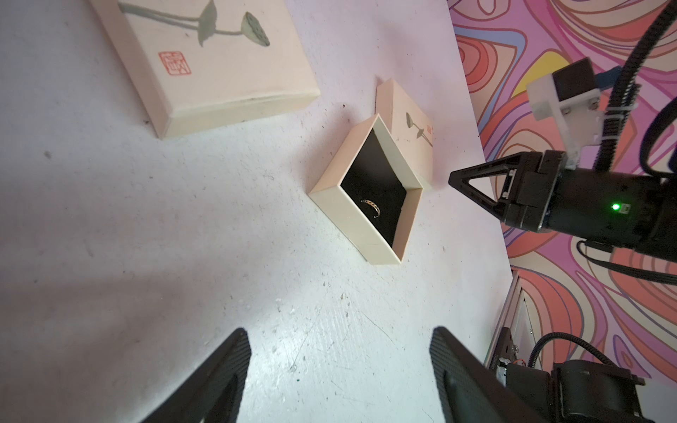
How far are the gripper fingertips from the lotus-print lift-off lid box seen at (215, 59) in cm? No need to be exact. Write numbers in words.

thirteen centimetres

